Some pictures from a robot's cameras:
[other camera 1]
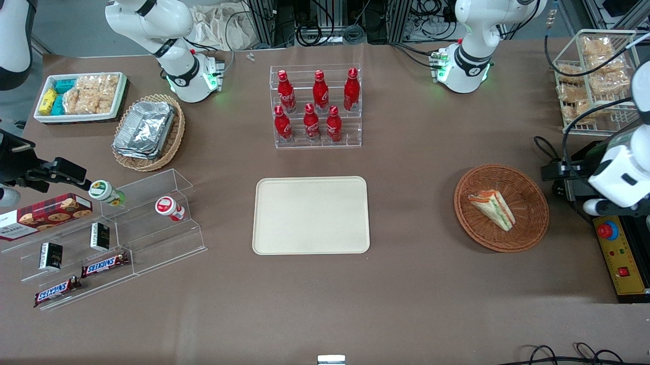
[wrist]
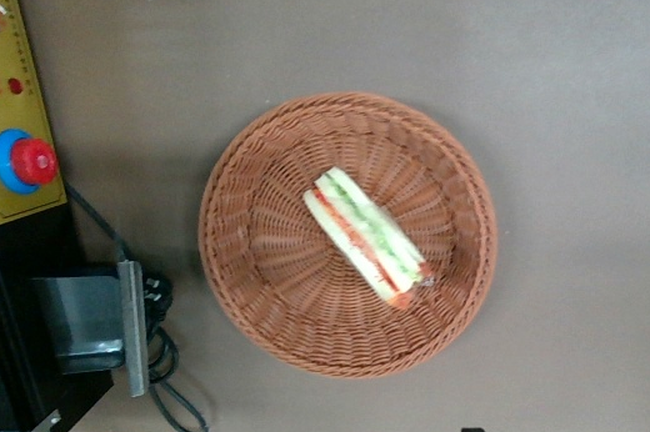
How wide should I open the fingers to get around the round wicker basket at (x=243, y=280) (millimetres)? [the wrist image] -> 292mm
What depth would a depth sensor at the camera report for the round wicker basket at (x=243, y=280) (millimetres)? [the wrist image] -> 520mm
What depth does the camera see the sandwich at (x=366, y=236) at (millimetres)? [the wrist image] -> 438mm
